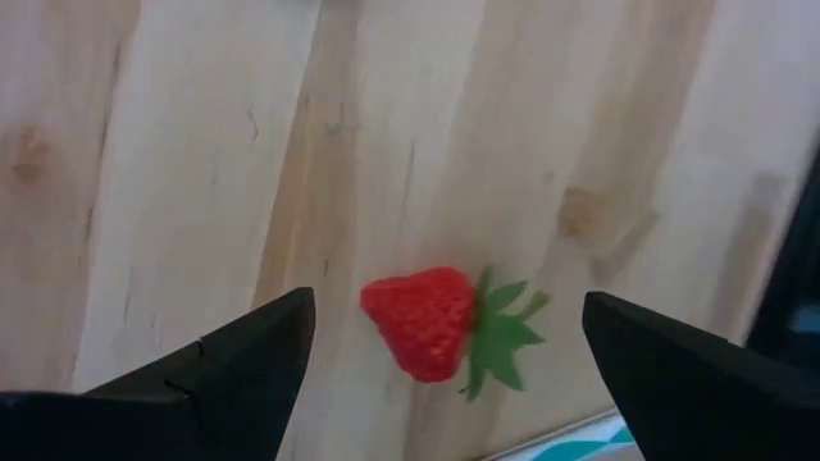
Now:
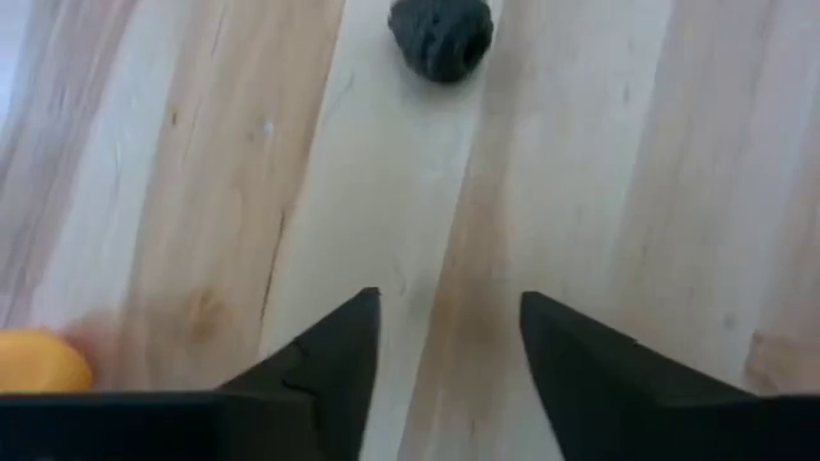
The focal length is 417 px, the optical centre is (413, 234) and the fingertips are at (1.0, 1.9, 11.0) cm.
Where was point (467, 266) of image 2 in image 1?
[320, 109]
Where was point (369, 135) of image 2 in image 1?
out of view
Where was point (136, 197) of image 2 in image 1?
out of view
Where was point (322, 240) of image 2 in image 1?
[164, 79]
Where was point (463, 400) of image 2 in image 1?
[318, 235]
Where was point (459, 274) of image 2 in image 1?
[312, 115]
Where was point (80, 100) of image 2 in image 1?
out of view
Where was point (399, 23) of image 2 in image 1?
out of view
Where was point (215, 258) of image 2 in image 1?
[34, 90]
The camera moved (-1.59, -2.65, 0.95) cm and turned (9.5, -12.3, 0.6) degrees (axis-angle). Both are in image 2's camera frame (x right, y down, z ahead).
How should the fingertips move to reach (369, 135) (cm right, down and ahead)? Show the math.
In image 1: out of view, so can't triangulate
Depth ~ 11.8 cm
Right of the camera = (x - centre x) * depth / focal length = (369 - 413) * 11.8 / 417 = -1.2 cm
Down from the camera = (y - centre y) * depth / focal length = (135 - 234) * 11.8 / 417 = -2.8 cm
Offset = (right, down, depth) - fingertips = (-1.2, -2.8, 11.8) - (1.0, 1.9, 11.0) = (-2.2, -4.7, 0.8) cm
Would closing now pinch that exact spot? no
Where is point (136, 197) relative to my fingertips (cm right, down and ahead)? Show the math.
In image 1: out of view, so can't triangulate
Depth ~ 11.8 cm
Right of the camera ~ -8.0 cm
Down from the camera ~ -1.0 cm
Offset = (right, down, depth) - fingertips = (-8.0, -1.0, 11.8) - (1.0, 1.9, 11.0) = (-9.0, -2.9, 0.8) cm
Would closing now pinch that exact spot? no
